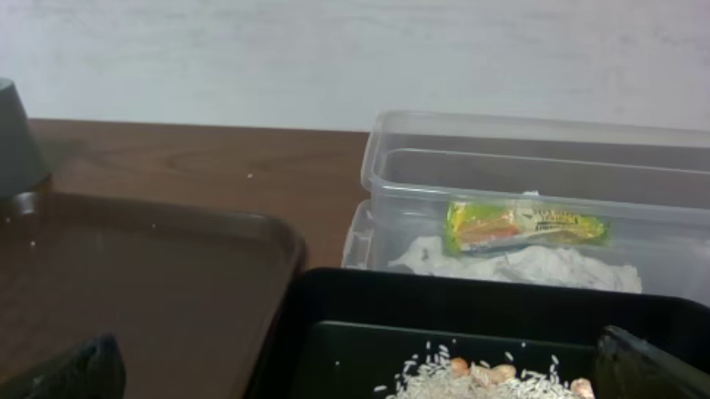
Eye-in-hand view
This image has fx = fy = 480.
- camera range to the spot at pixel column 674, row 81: 56.9 cm
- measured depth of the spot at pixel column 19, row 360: 29.1 cm
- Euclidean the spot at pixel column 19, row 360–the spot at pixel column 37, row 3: 46.2 cm
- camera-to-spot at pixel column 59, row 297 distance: 33.8 cm
